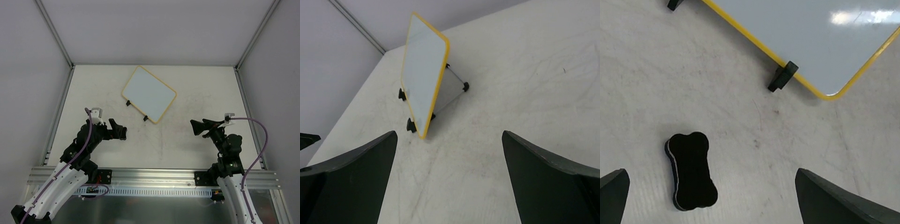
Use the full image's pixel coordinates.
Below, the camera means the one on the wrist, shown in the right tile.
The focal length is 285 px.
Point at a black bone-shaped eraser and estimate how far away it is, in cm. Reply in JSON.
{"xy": [691, 171], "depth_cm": 26.3}
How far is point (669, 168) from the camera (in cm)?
27.6
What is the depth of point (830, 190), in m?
0.111
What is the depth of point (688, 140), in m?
0.269
